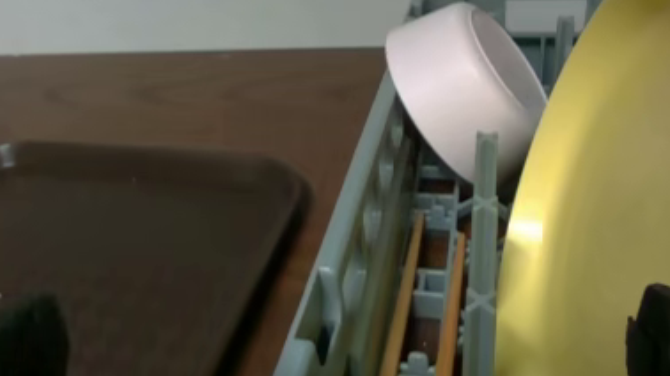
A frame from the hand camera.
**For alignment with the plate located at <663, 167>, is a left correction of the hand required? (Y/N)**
N

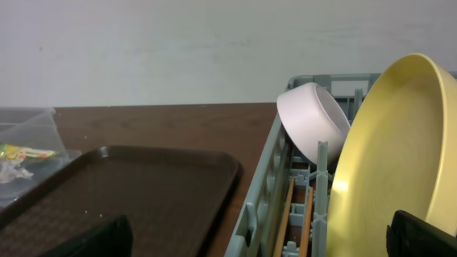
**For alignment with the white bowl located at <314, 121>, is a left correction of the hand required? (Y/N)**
N

